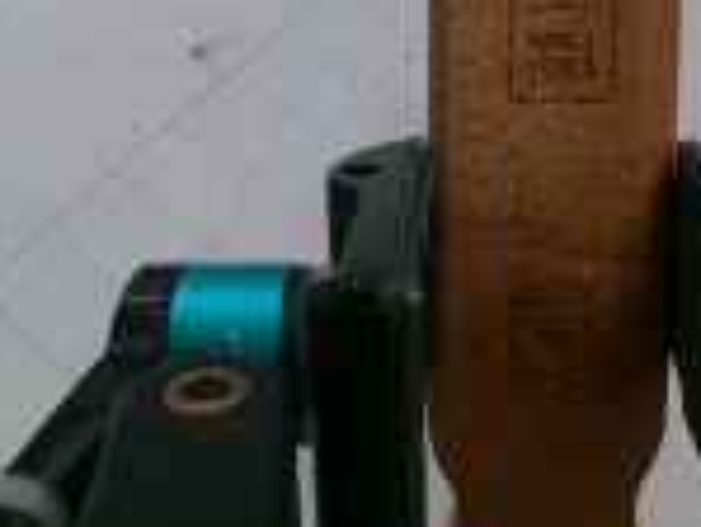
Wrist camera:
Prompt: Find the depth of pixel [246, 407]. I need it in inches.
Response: Roughly 2.8 in from the viewpoint.

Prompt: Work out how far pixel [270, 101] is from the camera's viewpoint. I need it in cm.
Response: Approximately 24.9 cm.

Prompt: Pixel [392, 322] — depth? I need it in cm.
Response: Close to 7.4 cm.

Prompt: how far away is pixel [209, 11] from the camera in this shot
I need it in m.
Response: 0.266 m or so.

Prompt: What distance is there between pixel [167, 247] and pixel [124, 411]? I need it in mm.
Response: roughly 161 mm

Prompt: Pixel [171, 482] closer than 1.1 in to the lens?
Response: no

